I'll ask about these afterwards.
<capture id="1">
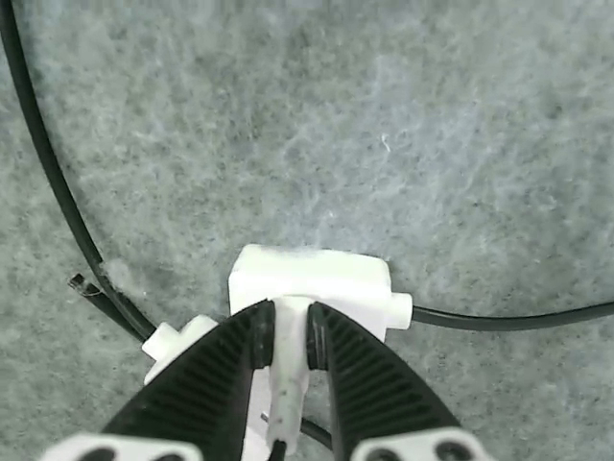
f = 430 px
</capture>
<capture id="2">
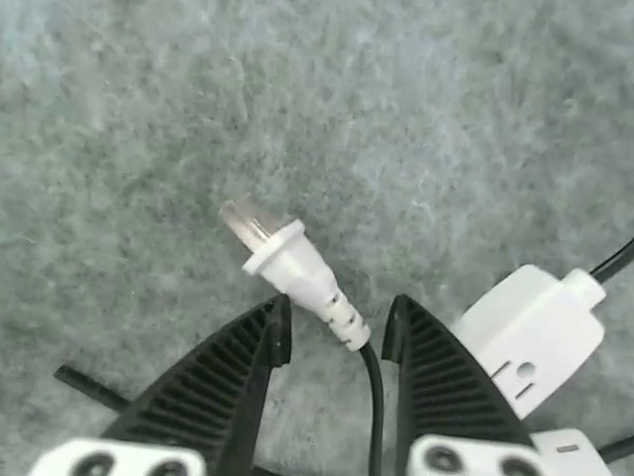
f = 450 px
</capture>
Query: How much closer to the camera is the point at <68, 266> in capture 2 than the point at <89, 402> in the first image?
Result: 5.8 centimetres
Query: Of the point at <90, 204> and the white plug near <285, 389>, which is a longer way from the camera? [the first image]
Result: the point at <90, 204>
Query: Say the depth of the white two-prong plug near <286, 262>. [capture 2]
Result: 12.2 centimetres
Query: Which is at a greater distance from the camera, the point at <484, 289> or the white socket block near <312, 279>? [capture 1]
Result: the point at <484, 289>
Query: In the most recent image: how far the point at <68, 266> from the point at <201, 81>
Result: 6.8 centimetres
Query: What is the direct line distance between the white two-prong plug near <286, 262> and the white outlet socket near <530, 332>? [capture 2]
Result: 7.7 centimetres
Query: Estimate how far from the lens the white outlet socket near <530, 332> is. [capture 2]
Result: 13.6 centimetres
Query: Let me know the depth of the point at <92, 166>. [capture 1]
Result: 14.0 centimetres
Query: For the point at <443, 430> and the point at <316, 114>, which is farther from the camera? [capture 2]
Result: the point at <316, 114>
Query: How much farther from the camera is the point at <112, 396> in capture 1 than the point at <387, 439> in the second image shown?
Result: 3.1 centimetres
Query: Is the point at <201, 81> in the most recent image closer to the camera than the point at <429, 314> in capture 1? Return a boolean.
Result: true
